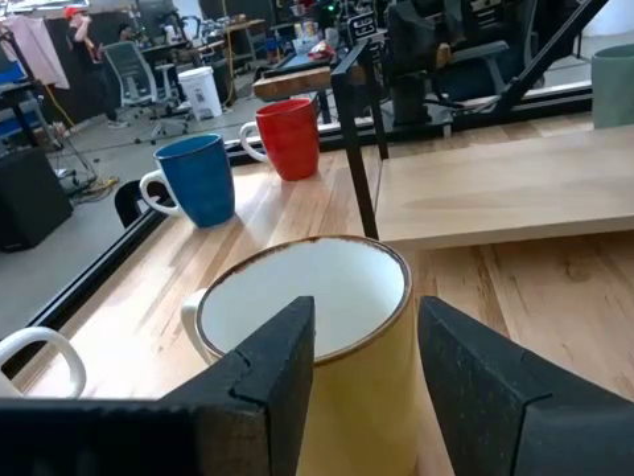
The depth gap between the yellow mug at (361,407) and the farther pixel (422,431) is 7.9 centimetres.
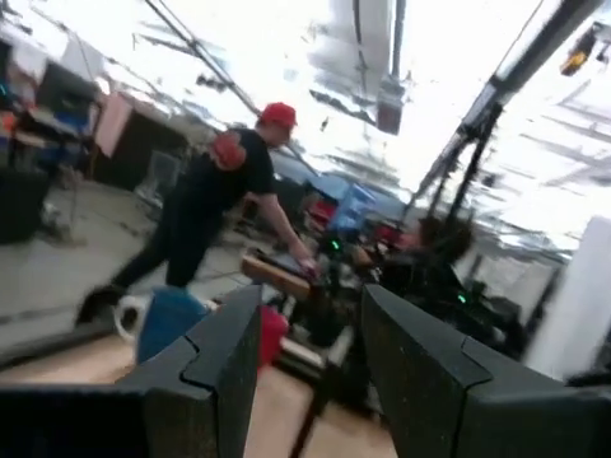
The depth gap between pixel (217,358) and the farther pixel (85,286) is 295.4 centimetres.
